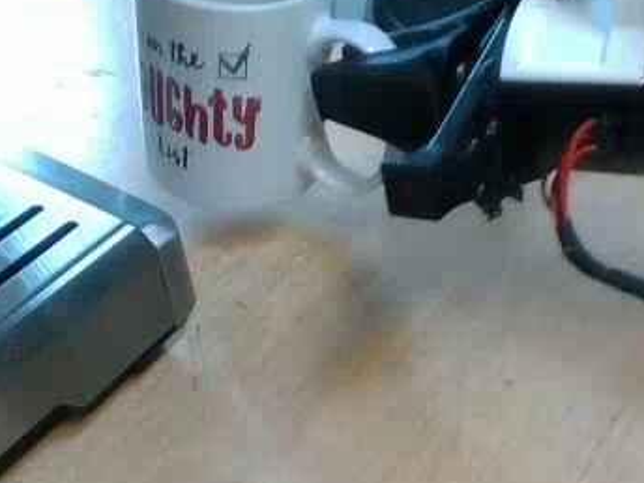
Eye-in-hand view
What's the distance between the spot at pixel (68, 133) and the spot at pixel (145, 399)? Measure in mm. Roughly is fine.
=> 185
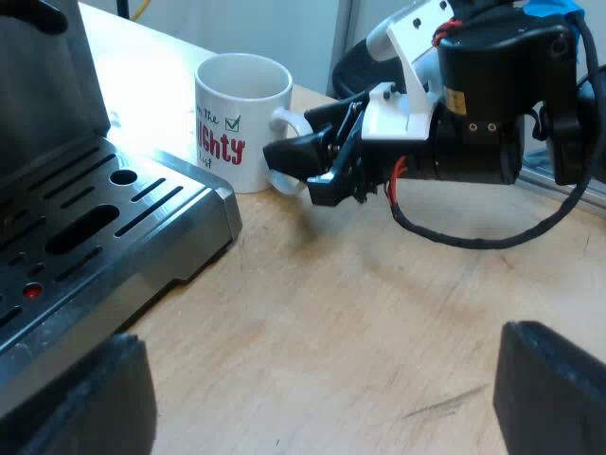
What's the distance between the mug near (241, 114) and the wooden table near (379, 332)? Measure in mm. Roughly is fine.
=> 199
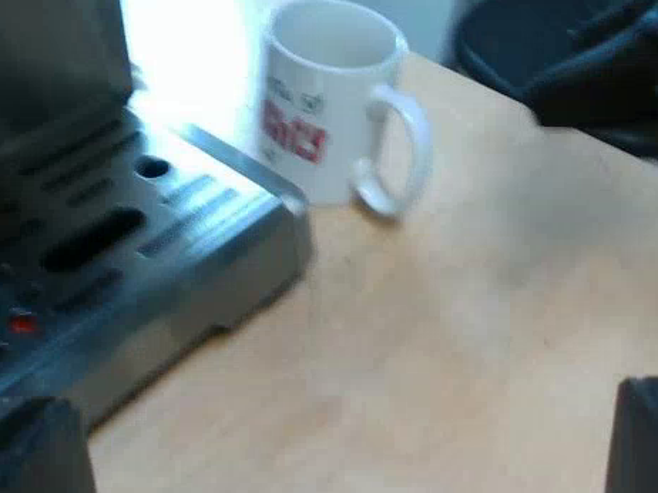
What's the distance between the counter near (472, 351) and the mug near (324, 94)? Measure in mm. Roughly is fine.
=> 158
